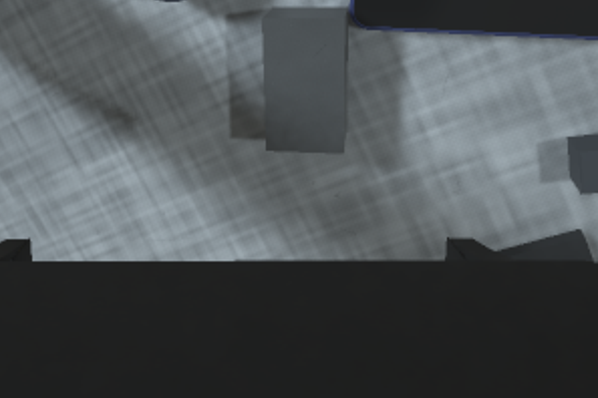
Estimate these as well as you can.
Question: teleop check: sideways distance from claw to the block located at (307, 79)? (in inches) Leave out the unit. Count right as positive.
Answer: 1.3

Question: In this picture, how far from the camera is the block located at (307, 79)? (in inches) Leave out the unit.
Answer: 11.7

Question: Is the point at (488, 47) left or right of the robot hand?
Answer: right

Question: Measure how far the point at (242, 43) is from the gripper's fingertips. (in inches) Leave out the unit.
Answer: 7.5

